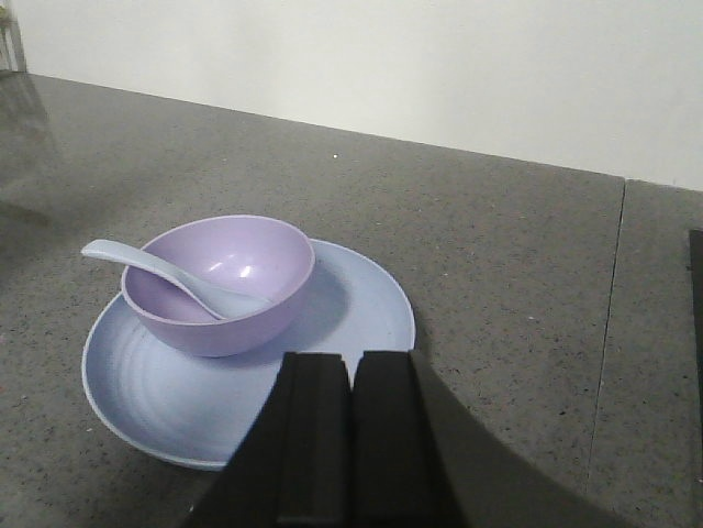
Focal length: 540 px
(1) Who's closer to the camera, point (313, 278) or point (26, 492)? Tell me briefly.
Solution: Point (26, 492) is in front.
(2) please estimate depth for point (369, 306)
Tell me briefly.
Solution: The camera is 41.5cm from point (369, 306).
(3) Straight-line distance, point (313, 278) to point (41, 249)? Tell me briefly.
Solution: I get 26.7cm.
(4) If you measured from the camera, would point (398, 499) or point (357, 356) be closer? Tell me briefly.
Solution: It's point (398, 499).
